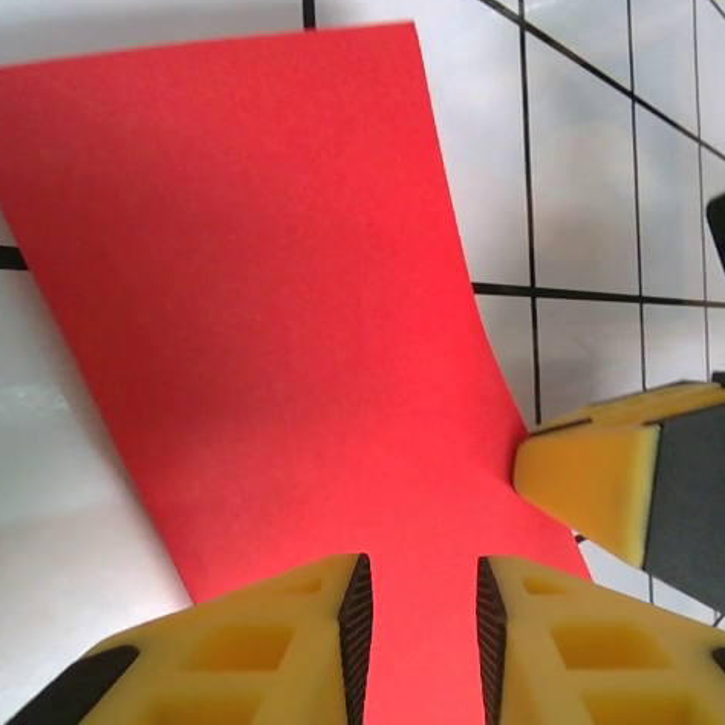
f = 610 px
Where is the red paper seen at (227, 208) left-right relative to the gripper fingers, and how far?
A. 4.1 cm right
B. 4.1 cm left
B
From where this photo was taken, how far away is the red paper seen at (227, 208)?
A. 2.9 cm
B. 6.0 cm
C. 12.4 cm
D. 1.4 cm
C
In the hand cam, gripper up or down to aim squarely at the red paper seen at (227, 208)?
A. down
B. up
B
